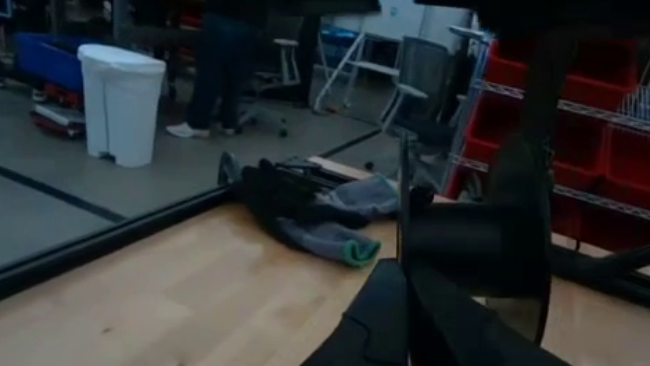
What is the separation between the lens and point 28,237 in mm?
1827

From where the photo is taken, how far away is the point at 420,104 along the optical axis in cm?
306.7

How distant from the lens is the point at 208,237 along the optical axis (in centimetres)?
53.5

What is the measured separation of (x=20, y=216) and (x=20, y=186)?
31.4 cm

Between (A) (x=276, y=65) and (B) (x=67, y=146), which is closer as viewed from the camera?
(B) (x=67, y=146)

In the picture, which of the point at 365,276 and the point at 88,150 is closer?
the point at 365,276

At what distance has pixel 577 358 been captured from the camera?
425 millimetres

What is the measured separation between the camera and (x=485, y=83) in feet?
5.718

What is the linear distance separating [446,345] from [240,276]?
42.4 centimetres

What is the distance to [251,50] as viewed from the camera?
3.229 metres

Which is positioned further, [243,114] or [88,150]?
[243,114]

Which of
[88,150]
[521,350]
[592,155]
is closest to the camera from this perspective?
[521,350]

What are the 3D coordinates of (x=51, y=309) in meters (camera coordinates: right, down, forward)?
(-0.221, 0.104, 0.383)

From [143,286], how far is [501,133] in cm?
171.1

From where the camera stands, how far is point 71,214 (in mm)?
2054

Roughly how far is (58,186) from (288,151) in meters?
1.559

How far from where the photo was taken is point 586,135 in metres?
1.777

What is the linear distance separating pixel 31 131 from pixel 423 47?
254.5cm

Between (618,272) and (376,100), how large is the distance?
433.6 cm

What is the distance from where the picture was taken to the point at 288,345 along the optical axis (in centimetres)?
38.3

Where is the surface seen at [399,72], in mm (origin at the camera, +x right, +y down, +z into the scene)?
(545, -791, 3236)

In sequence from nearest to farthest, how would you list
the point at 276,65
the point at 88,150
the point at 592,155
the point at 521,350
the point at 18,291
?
the point at 521,350 → the point at 18,291 → the point at 592,155 → the point at 88,150 → the point at 276,65

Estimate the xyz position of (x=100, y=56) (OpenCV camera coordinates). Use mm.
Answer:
(-1159, -657, 2486)
